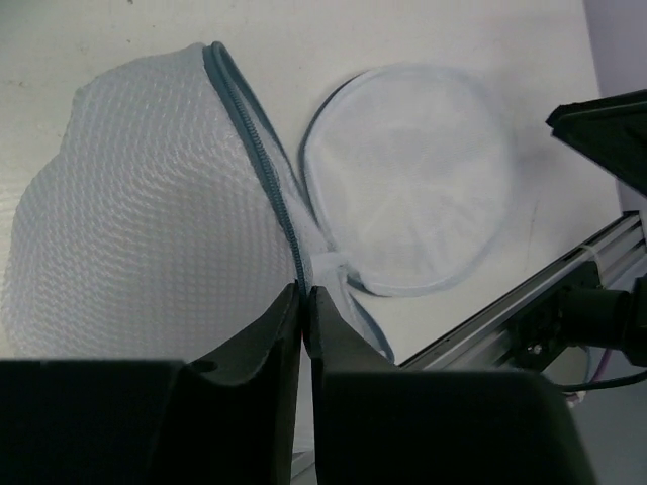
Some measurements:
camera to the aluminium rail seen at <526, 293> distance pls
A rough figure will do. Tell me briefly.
About 42 centimetres.

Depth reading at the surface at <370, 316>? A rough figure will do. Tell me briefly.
It's 31 centimetres away.

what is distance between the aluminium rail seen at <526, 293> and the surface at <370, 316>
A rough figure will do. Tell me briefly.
Somewhere around 21 centimetres.

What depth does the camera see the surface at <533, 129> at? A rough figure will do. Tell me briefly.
45 centimetres.

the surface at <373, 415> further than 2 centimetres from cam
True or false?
True.

